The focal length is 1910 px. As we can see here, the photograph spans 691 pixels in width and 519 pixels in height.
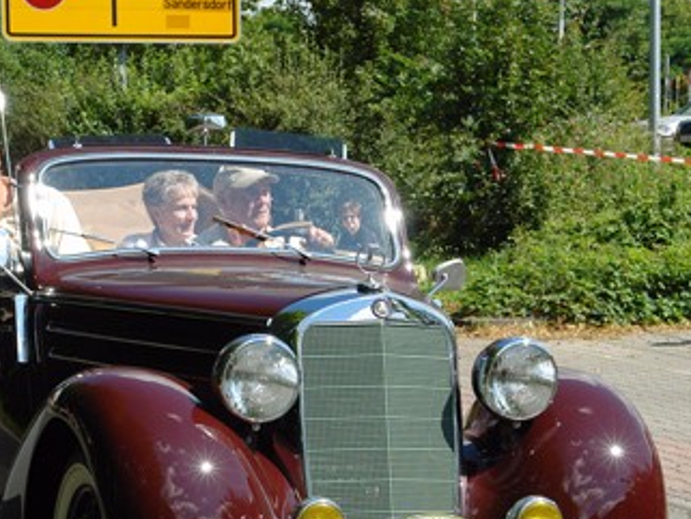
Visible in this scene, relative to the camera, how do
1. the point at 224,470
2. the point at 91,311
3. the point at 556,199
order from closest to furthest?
1. the point at 224,470
2. the point at 91,311
3. the point at 556,199

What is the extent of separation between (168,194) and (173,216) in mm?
91

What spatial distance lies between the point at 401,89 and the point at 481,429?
1488cm

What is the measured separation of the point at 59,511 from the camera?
561 cm

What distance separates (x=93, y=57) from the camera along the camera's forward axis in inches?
1233

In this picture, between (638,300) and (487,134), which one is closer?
(638,300)

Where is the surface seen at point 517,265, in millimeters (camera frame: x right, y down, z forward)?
(1454, 55, 16132)

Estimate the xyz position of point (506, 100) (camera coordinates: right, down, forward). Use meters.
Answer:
(1.57, -1.55, 18.66)

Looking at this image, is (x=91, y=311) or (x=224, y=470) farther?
(x=91, y=311)

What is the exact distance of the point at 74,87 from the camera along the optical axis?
29.0 metres

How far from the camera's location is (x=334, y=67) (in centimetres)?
2489

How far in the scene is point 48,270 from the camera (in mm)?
6440

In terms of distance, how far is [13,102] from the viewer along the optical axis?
28801 mm

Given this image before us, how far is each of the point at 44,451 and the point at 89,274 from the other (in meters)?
0.78

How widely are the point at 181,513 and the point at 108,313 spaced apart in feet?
3.72

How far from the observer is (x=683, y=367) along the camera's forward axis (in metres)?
13.2

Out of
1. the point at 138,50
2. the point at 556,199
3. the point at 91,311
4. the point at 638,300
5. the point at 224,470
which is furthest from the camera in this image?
the point at 138,50

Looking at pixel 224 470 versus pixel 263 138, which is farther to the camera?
pixel 263 138

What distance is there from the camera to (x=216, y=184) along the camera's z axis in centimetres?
670

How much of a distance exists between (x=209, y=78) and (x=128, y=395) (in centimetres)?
2060

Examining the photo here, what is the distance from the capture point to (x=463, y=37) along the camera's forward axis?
62.7ft

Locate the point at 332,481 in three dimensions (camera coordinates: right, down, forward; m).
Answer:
(-0.04, 0.62, 5.28)

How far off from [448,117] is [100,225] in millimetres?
12670
